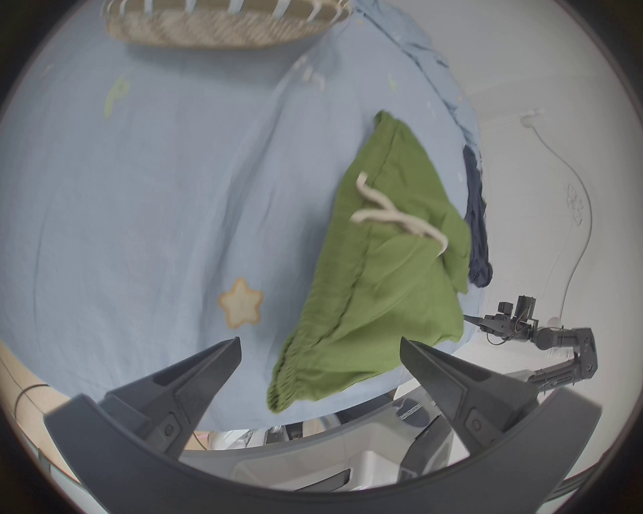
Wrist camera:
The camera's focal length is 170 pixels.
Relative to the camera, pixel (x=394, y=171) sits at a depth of 18.6 cm.
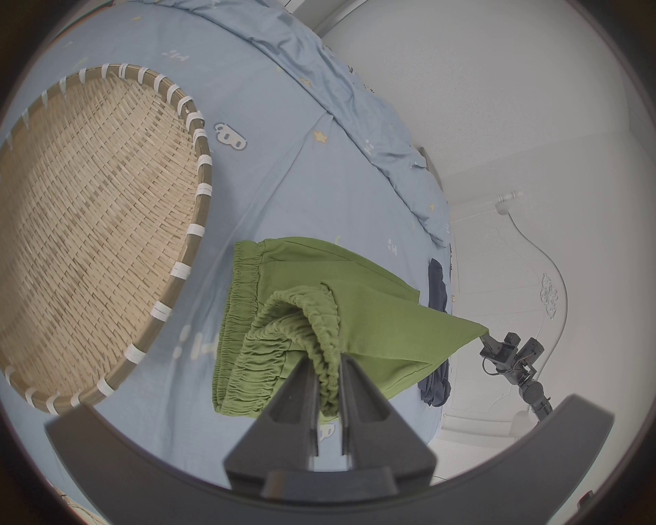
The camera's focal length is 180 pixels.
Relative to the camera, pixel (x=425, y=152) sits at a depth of 119.1 cm.
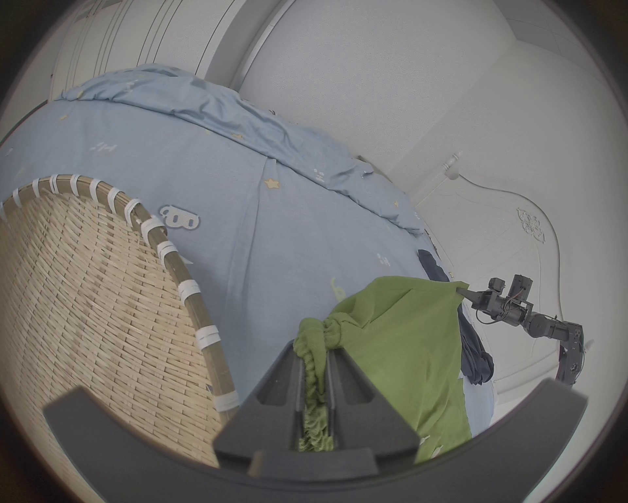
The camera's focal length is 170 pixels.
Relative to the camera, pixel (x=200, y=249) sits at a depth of 16.1 cm.
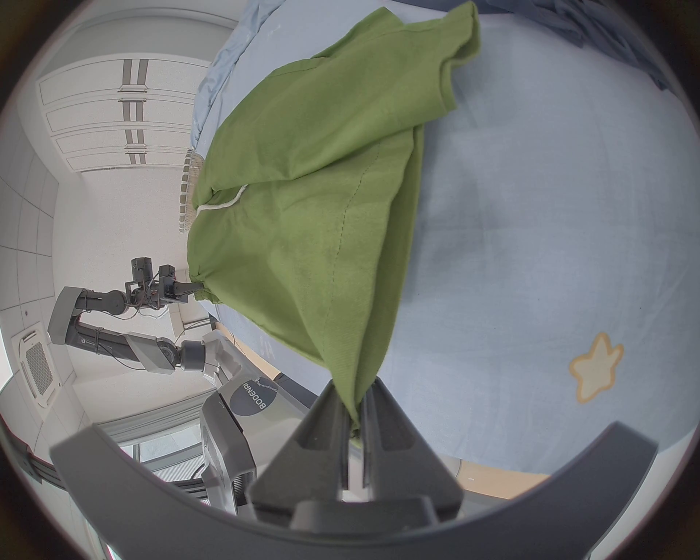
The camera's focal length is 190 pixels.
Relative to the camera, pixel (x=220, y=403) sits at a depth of 21.9 cm.
